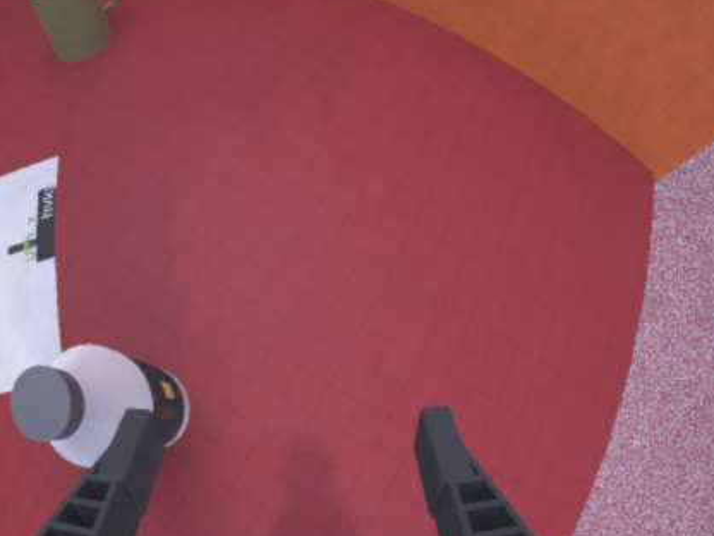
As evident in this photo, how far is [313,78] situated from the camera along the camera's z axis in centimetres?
38.3

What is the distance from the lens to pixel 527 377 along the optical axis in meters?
0.321

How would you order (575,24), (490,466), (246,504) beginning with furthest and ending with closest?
(575,24)
(490,466)
(246,504)

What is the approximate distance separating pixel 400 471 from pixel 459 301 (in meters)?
0.143

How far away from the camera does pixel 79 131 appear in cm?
31.9

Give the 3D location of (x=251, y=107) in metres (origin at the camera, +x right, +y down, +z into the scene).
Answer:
(-0.096, -0.152, 0.358)

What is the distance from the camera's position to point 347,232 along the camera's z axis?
1.088 ft

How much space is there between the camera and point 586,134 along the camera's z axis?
1.449 ft

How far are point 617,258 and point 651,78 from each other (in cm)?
21.8

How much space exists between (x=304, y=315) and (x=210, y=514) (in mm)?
164

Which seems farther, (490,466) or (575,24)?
(575,24)

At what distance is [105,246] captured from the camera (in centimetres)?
28.9

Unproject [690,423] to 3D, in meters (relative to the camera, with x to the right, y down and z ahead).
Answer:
(1.632, 0.684, 1.425)

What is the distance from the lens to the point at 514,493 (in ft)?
0.937

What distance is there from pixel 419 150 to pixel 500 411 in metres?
0.242

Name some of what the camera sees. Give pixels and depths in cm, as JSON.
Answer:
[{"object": "mug", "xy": [74, 7], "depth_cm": 28.8}, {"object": "bottle", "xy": [95, 401], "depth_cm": 14.0}]

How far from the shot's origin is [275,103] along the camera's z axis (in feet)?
1.193
